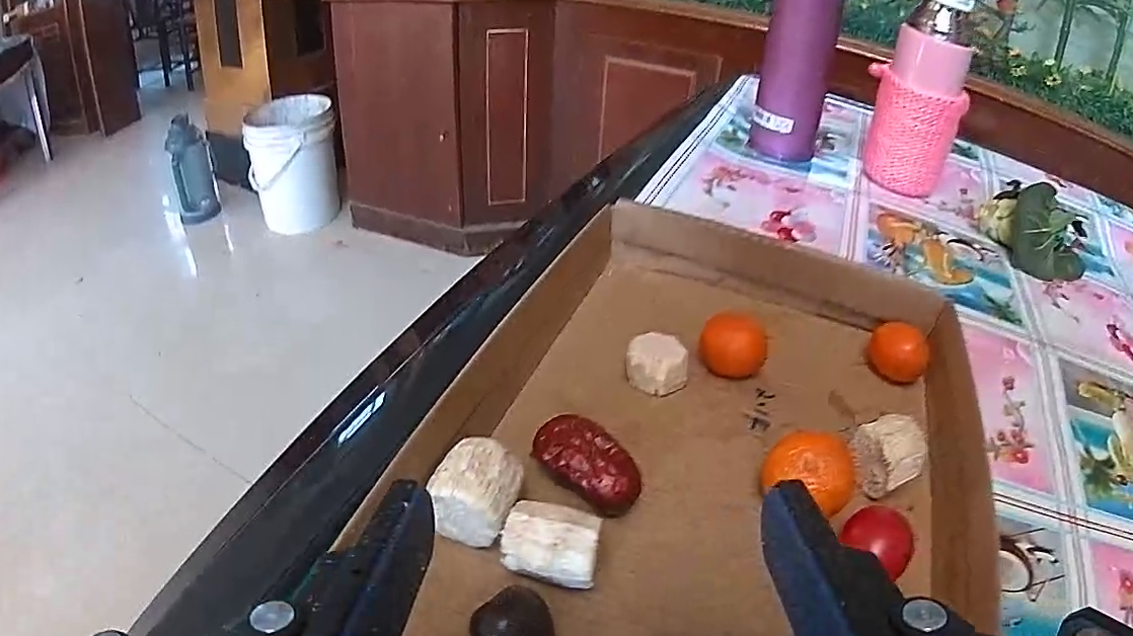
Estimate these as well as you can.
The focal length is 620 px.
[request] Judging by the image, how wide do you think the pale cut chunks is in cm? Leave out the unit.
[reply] 2.8
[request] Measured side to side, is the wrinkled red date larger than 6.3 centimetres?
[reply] no
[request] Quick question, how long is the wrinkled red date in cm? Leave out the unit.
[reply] 4.6
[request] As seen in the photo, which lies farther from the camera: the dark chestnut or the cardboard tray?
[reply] cardboard tray
